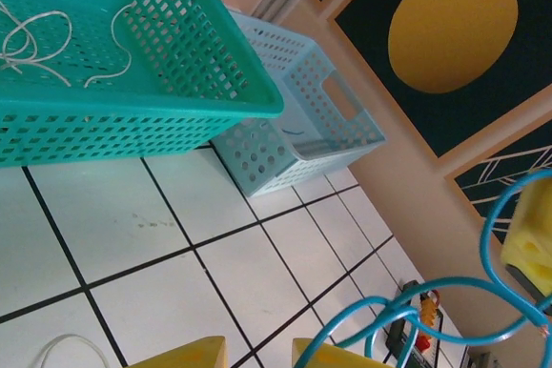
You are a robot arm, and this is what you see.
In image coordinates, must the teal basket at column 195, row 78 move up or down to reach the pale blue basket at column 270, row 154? down
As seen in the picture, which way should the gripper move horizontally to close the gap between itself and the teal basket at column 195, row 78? left
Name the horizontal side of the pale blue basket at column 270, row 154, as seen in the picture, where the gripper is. left
